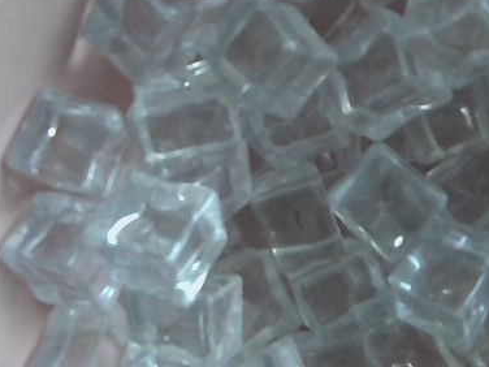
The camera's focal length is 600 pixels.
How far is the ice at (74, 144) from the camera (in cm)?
13.0
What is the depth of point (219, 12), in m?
0.14
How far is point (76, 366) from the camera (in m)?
0.14
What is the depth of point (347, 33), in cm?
14.7
